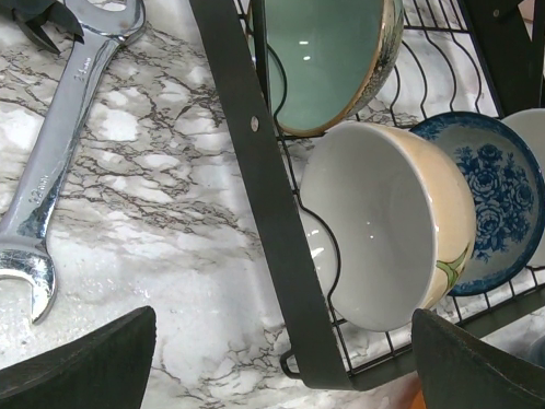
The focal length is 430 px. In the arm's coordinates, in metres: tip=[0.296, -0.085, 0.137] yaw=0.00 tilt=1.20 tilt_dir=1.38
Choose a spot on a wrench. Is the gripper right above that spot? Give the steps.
Wrench: pixel (15, 253)
Spot straight below the gripper: (197, 347)
Offset right in the picture ≈ -0.099 m
Offset up in the picture ≈ 0.042 m
Picture right, in the arm's axes = (cos(yaw), sin(yaw)) = (cos(0.00), sin(0.00)) = (1.000, 0.000)
Picture up, in the arm's axes = (-sin(yaw), cos(yaw)) = (0.000, 1.000)
Move = offset right × picture right + offset up × picture up = -0.099 × (1.000, 0.000) + 0.042 × (0.000, 1.000) = (-0.099, 0.042) m
Target = tip + move = (0.296, -0.085) + (-0.099, 0.042) = (0.197, -0.043) m
Length of the move = √((-0.099)² + 0.042²) = 0.108 m
Lined up (within 0.02 m)? 0.108 ≥ 0.02, so no
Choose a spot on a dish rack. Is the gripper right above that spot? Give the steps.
Dish rack: pixel (460, 39)
Spot straight below the gripper: (197, 347)
Offset right in the picture ≈ 0.246 m
Offset up in the picture ≈ 0.322 m
Picture right, in the arm's axes = (cos(yaw), sin(yaw)) = (cos(0.00), sin(0.00)) = (1.000, 0.000)
Picture up, in the arm's axes = (-sin(yaw), cos(yaw)) = (0.000, 1.000)
Move = offset right × picture right + offset up × picture up = 0.246 × (1.000, 0.000) + 0.322 × (0.000, 1.000) = (0.246, 0.322) m
Target = tip + move = (0.296, -0.085) + (0.246, 0.322) = (0.542, 0.237) m
Length of the move = √(0.246² + 0.322²) = 0.405 m
Lined up (within 0.02 m)? 0.405 ≥ 0.02, so no
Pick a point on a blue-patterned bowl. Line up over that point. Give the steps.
Blue-patterned bowl: pixel (499, 166)
Spot straight below the gripper: (197, 347)
Offset right in the picture ≈ 0.173 m
Offset up in the picture ≈ 0.119 m
Picture right, in the arm's axes = (cos(yaw), sin(yaw)) = (cos(0.00), sin(0.00)) = (1.000, 0.000)
Picture up, in the arm's axes = (-sin(yaw), cos(yaw)) = (0.000, 1.000)
Move = offset right × picture right + offset up × picture up = 0.173 × (1.000, 0.000) + 0.119 × (0.000, 1.000) = (0.173, 0.119) m
Target = tip + move = (0.296, -0.085) + (0.173, 0.119) = (0.469, 0.034) m
Length of the move = √(0.173² + 0.119²) = 0.210 m
Lined up to begin with (within 0.02 m)? 0.210 ≥ 0.02, so no
